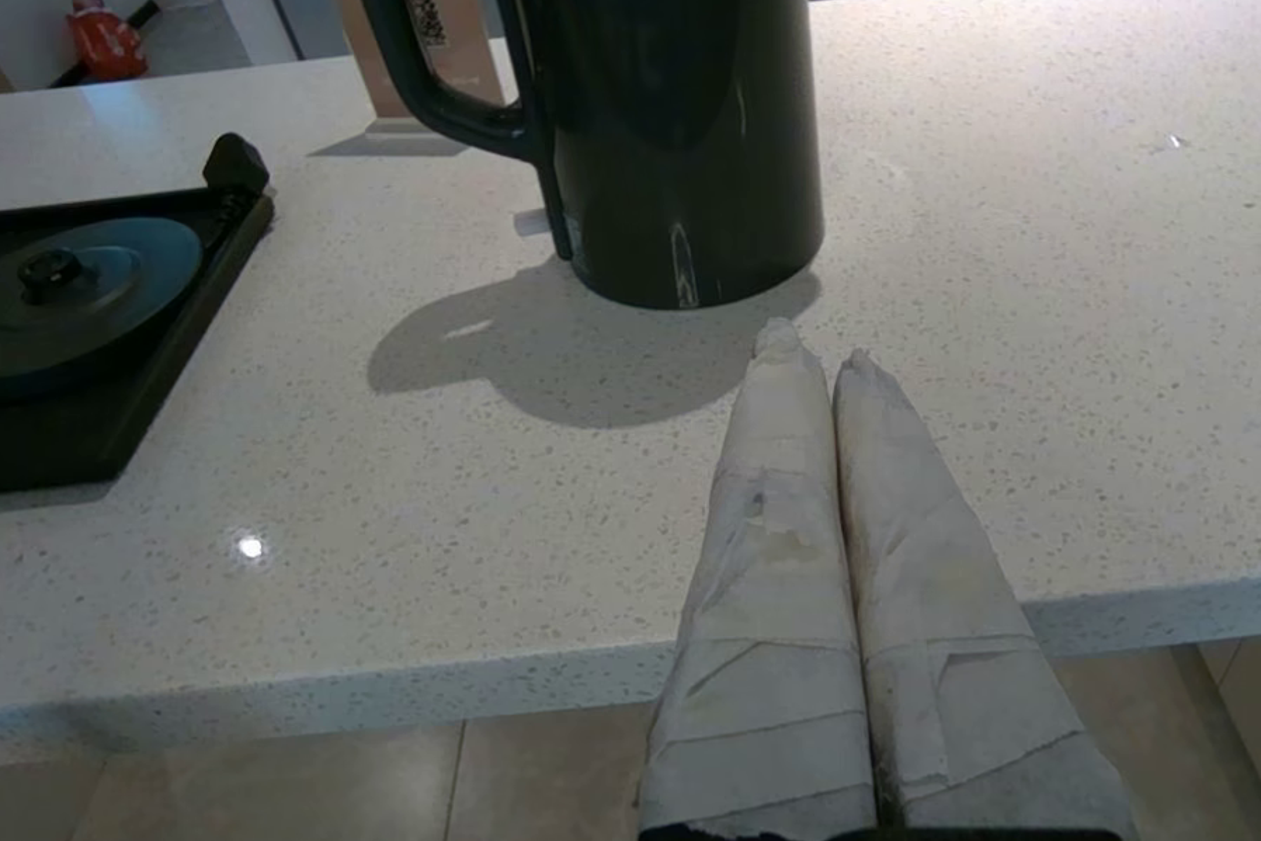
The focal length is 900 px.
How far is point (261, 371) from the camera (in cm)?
44.2
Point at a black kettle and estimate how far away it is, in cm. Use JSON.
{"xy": [676, 108], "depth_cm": 38.2}
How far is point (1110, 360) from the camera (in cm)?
39.5
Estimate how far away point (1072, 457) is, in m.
0.358
